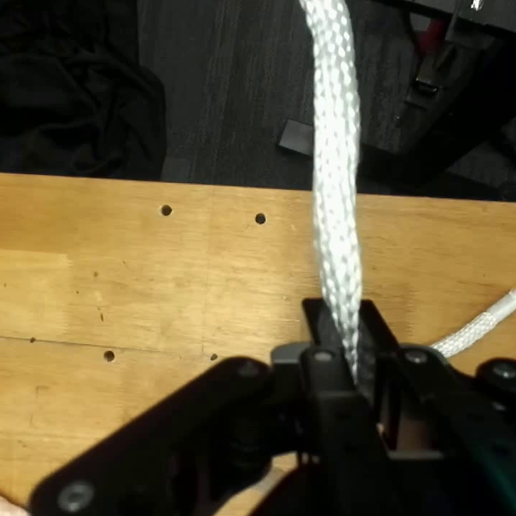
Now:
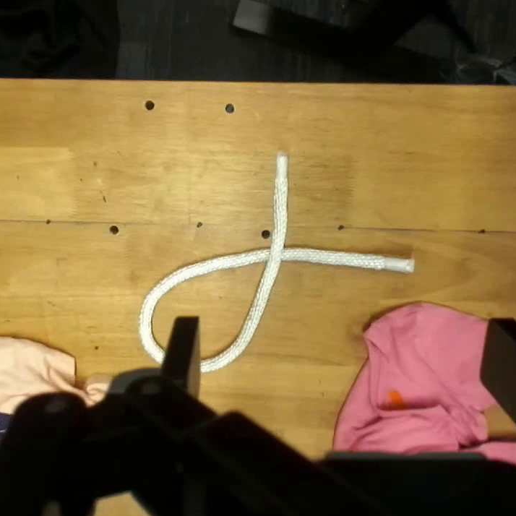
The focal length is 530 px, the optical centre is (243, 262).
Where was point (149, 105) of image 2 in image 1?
[165, 210]
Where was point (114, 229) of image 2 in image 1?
[109, 355]
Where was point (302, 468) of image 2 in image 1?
on the gripper
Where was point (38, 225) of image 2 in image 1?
[21, 343]
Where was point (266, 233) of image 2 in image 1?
hidden
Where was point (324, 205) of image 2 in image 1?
hidden
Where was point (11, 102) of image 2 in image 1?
[10, 199]
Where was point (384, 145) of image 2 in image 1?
[452, 273]
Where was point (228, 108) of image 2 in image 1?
[259, 217]
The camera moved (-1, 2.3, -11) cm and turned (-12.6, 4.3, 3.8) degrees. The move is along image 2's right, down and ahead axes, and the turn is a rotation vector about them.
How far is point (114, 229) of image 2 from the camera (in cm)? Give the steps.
In image 1: (109, 355)
Lens distortion: small
Corrected for the turn = (109, 355) rotated by (12.6, -4.3, -3.8) degrees = (71, 248)
Disparity in x = 71 - 114 = -43 px
Pixels from centre = 71 - 243 = -172 px
Depth = (focal length × move right - pixels from centre × move ahead) / disparity = (530 × (-1) - (-172) × (-11)) / (-43) = (-530 - 1892) / (-43) = -2422 / (-43) = 56.3 cm
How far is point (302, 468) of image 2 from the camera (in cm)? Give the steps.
In image 1: it moves with the camera, so can't triangulate
Depth ≈ 8.5 cm
